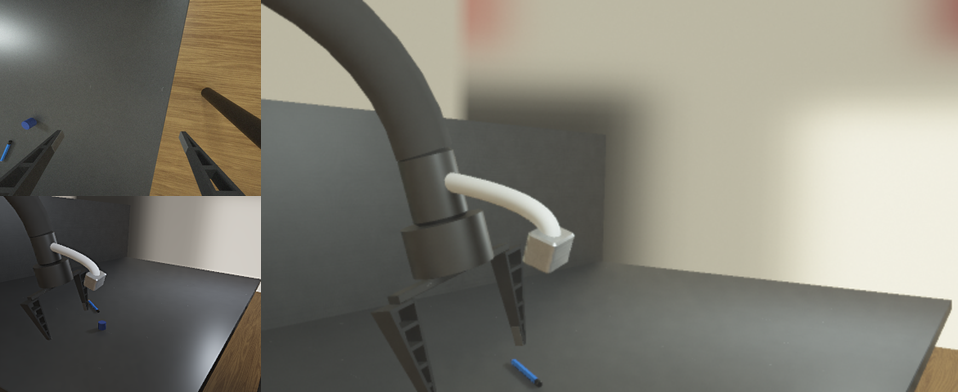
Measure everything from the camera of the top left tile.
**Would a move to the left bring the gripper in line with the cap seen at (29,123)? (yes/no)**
yes

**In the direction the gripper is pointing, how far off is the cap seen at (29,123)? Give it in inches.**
Something like 6.9in.

